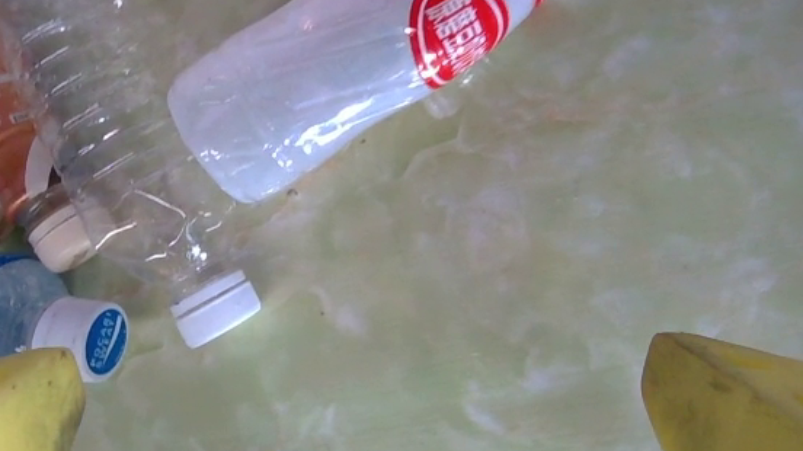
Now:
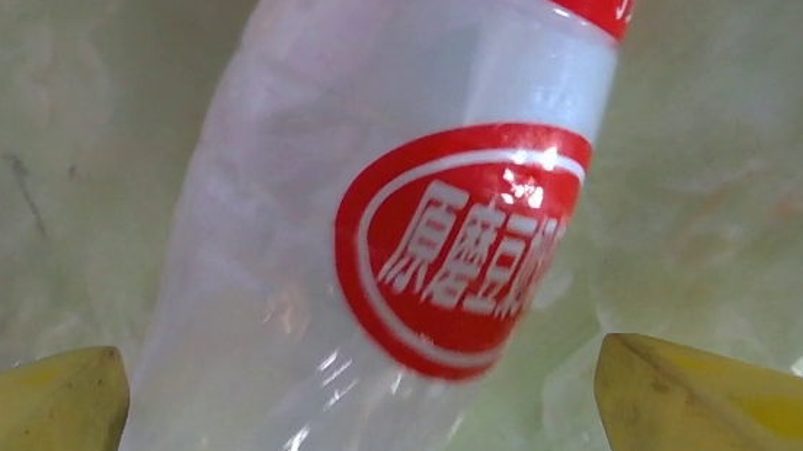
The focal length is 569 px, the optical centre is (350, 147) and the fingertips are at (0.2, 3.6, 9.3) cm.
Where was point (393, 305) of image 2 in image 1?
[424, 24]
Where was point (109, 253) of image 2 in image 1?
out of view
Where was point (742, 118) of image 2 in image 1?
[555, 76]
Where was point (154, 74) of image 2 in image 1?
out of view
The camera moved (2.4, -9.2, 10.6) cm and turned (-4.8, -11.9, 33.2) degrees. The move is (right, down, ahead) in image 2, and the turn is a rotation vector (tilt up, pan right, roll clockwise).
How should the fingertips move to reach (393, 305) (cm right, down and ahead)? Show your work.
Match in image 1: (424, 24)
Lens distortion: small
Corrected for the turn = (424, 24) rotated by (4.8, 11.9, -33.2) degrees = (445, -86)
Disparity in y = -86 - 305 = -391 px
Pixels from centre = -86 - 147 = -233 px
Depth = (focal length * move down - pixels from centre * move ahead) / disparity = (569 * (-9.2) - (-233) * 10.6) / (-391) = (-5234.8 - (-2469.8)) / (-391) = -2765 / (-391) = 7.1 cm
Right of the camera = (x - centre x) * depth / focal length = (393 - 350) * 7.1 / 569 = 0.5 cm
Down from the camera = (y - centre y) * depth / focal length = (305 - 147) * 7.1 / 569 = 2.0 cm
From the fingertips = (right, down, depth) - fingertips = (0.5, 2.0, 7.1) - (0.2, 3.6, 9.3) = (0.3, -1.6, -2.2) cm
Between the fingers? no
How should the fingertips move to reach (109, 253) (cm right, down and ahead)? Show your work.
Match in image 1: out of view, so can't triangulate
Depth: about 16.1 cm
Right of the camera = (x - centre x) * depth / focal length = (109 - 350) * 16.1 / 569 = -6.8 cm
Down from the camera = (y - centre y) * depth / focal length = (253 - 147) * 16.1 / 569 = 3.0 cm
From the fingertips = (right, down, depth) - fingertips = (-6.8, 3.0, 16.1) - (0.2, 3.6, 9.3) = (-7.0, -0.6, 6.8) cm
Between the fingers? no
